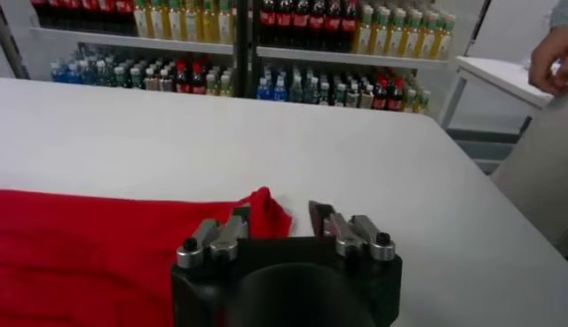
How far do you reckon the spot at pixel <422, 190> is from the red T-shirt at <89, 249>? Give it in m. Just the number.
0.406

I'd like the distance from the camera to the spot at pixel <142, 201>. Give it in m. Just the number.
0.344

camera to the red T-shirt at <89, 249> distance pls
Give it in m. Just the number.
0.287

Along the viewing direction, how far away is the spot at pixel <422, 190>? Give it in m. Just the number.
0.404

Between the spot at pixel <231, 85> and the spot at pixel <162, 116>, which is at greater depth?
spot at pixel <231, 85>

